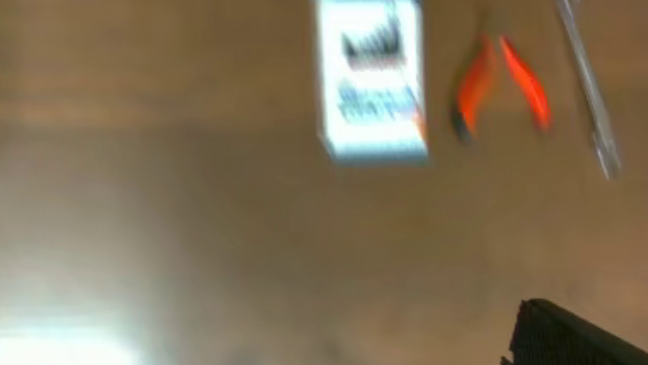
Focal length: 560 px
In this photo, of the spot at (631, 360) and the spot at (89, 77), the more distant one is the spot at (89, 77).
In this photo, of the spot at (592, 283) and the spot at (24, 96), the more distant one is the spot at (592, 283).
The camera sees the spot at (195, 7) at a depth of 16 in.
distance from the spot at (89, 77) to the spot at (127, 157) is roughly 3 in
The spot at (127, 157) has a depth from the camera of 16 in.
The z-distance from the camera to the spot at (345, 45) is 17 in.
